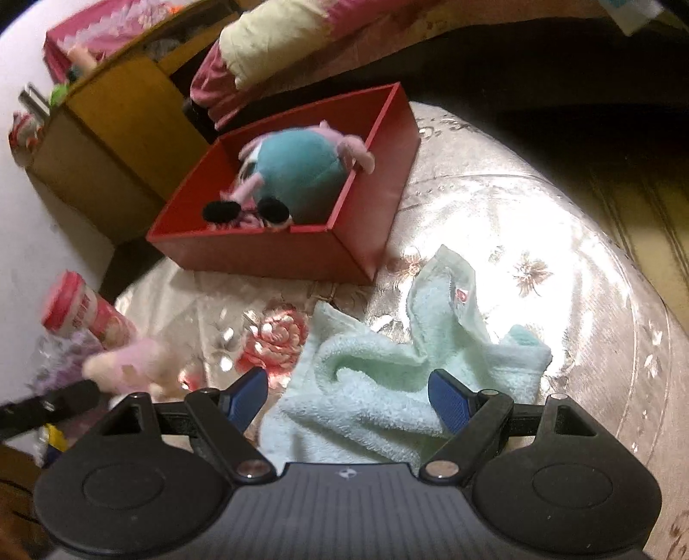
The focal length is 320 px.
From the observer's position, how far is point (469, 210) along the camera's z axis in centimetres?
23.6

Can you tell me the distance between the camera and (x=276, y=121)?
34.0 cm

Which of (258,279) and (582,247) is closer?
(582,247)

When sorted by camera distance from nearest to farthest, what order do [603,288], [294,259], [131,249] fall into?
[603,288] → [294,259] → [131,249]

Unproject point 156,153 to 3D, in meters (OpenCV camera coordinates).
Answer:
(-0.549, -0.419, 0.731)

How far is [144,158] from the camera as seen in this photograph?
27.41 inches

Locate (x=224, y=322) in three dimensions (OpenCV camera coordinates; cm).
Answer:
(-12.0, 2.2, 29.7)

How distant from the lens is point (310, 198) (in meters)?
0.204

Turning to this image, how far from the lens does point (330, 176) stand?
203mm

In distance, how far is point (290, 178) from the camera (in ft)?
0.638

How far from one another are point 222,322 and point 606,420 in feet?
1.061

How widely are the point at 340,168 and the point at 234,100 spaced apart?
1.255 feet

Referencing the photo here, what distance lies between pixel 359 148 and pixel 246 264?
154 millimetres

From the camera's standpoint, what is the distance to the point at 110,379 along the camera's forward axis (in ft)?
0.487

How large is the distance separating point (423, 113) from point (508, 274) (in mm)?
237

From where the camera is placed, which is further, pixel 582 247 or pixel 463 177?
pixel 463 177

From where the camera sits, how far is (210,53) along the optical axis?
0.405 metres

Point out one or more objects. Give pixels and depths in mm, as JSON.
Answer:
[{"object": "plush toy", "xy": [302, 172], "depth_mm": 195}, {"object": "rumpled mint-green towel", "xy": [388, 379], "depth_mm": 185}, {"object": "wooden cabinet", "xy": [108, 129], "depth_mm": 574}, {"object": "red box", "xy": [259, 254], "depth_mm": 258}]
